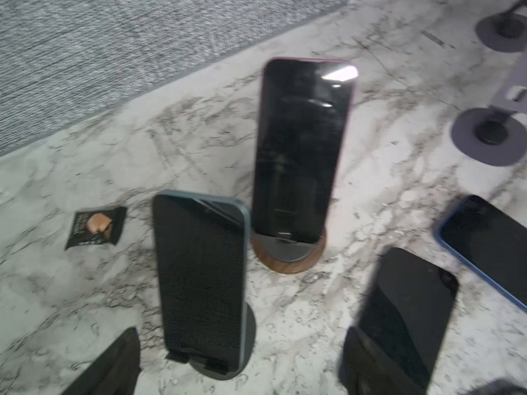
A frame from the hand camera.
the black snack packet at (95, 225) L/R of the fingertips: left
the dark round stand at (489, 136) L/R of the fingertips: right
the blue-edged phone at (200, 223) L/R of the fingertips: left
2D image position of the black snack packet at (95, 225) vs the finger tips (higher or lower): higher
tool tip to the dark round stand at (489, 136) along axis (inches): 10
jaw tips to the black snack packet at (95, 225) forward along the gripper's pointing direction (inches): 9
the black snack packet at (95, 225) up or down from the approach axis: down
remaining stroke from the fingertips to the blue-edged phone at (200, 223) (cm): 8
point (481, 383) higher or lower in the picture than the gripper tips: lower
